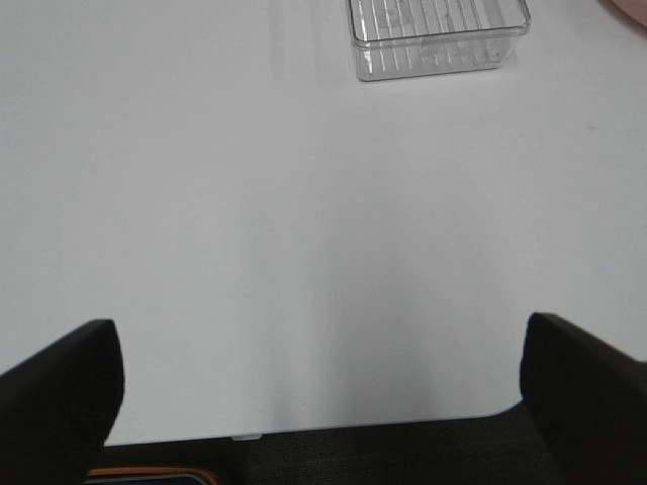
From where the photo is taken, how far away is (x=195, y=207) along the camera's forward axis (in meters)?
0.372

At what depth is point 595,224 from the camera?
359 mm

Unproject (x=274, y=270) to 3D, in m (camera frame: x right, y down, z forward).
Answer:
(-0.033, 0.035, 0.350)

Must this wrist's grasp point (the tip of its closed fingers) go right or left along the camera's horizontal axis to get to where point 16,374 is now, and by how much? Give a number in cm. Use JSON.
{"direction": "left", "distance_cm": 5.5}

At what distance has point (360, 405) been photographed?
12.33 inches

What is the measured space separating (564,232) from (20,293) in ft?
1.256

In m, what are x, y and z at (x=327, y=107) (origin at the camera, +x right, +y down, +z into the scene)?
(0.004, -0.092, 0.406)

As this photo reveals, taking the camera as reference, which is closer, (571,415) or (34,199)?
(571,415)

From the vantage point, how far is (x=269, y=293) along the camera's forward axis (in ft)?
1.128

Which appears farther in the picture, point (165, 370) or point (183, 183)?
point (183, 183)

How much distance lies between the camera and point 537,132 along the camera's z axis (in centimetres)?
39.1

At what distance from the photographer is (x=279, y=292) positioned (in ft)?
1.128

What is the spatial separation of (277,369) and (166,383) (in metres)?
0.071

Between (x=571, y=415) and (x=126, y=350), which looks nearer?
(x=571, y=415)

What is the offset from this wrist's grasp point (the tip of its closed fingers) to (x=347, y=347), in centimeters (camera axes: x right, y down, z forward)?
(1.7, 5.1, 20.7)

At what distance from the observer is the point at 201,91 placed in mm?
414

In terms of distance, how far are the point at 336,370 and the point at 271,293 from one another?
67mm

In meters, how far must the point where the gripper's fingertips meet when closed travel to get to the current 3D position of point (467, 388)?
0.228

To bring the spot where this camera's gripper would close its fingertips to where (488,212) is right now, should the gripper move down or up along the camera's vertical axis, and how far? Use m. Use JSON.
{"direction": "up", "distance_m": 0.037}

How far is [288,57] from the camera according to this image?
427 millimetres

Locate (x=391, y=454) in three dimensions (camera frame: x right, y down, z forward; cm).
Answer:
(4.6, 15.4, 33.0)

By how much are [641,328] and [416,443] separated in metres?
0.165

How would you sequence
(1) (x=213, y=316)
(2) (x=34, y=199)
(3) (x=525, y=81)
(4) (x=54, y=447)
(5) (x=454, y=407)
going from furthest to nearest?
(3) (x=525, y=81), (2) (x=34, y=199), (1) (x=213, y=316), (5) (x=454, y=407), (4) (x=54, y=447)

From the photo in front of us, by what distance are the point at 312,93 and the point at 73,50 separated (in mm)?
212

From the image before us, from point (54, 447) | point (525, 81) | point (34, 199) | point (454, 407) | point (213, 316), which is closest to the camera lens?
point (54, 447)

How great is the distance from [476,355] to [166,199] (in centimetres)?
24.5

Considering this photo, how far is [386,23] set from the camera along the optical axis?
0.439 meters
